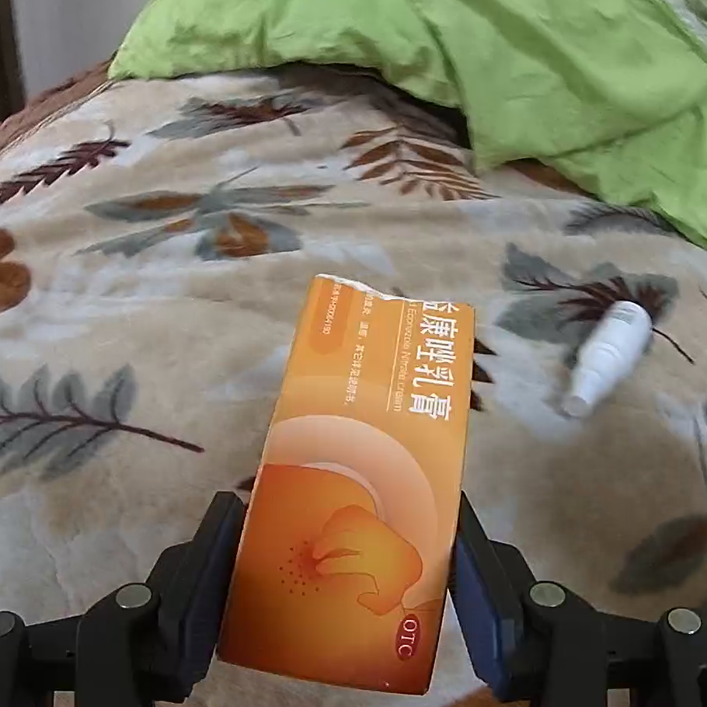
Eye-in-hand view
From where this photo was taken, how far away is the small white tube, in centimetres? Format: JSON
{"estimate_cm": 22.1}
From where this photo was taken, how far away is the orange medicine box, in centimetres? Format: JSON
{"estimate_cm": 10.0}
From where this photo was taken, how far away is the leaf-patterned blanket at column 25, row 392, in centimetres? Format: JSON
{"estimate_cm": 18.2}
From this photo, how wide is the orange medicine box, in centimetres? Format: JSON
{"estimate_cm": 4.5}
Determine the distance from the leaf-patterned blanket at column 25, row 392 to the orange medicine box at column 353, row 512. [centimetres] Format: JSON
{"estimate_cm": 16.8}
